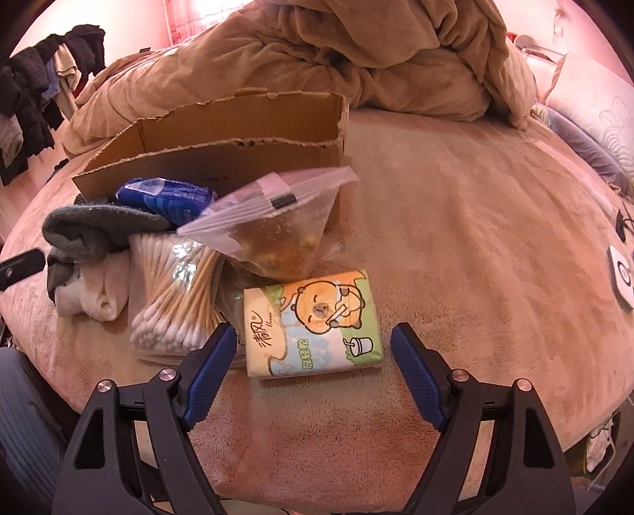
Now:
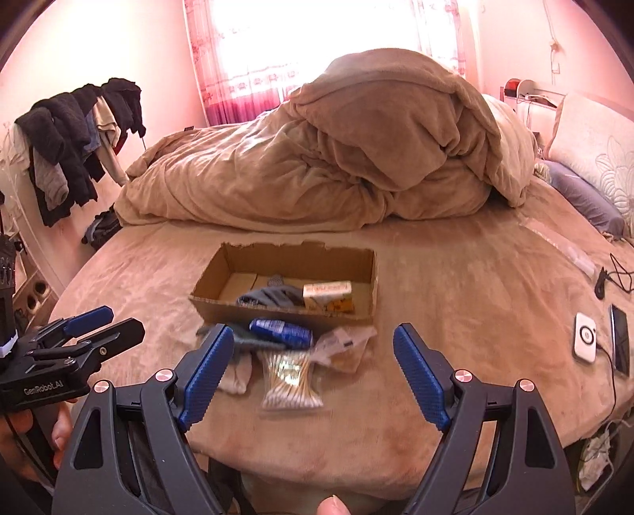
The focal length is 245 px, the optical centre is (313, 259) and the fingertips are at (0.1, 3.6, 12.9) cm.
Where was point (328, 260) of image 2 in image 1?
[274, 117]
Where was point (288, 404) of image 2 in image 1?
[170, 345]
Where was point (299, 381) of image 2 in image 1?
[190, 296]
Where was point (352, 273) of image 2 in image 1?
[310, 136]
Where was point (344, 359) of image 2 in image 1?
[276, 246]
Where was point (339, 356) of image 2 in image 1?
[265, 235]
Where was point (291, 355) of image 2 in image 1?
[178, 242]
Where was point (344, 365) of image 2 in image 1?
[278, 262]
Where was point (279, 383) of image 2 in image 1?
[154, 300]
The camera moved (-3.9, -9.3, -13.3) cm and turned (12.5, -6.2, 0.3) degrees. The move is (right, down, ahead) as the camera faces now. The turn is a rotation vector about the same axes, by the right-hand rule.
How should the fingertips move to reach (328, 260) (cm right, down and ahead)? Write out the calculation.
Same point in image 1: (274, 117)
Lens distortion: too large to triangulate
Depth ≈ 37.2 cm
Right of the camera = (x - centre x) * depth / focal length = (328 - 313) * 37.2 / 245 = 2.3 cm
Down from the camera = (y - centre y) * depth / focal length = (260 - 259) * 37.2 / 245 = 0.2 cm
Offset = (right, down, depth) - fingertips = (2.3, 0.2, 37.2) - (0.1, 3.6, 12.9) = (2.2, -3.4, 24.3) cm
Is that point where the fingertips would close? no
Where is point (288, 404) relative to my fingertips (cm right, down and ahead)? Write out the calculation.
Same point in image 1: (170, 345)
Lens distortion: too large to triangulate
Depth ≈ 23.5 cm
Right of the camera ≈ -2.7 cm
Down from the camera ≈ 15.9 cm
Offset = (right, down, depth) - fingertips = (-2.7, 15.9, 23.5) - (0.1, 3.6, 12.9) = (-2.8, 12.3, 10.6) cm
Is that point where the fingertips would close? no
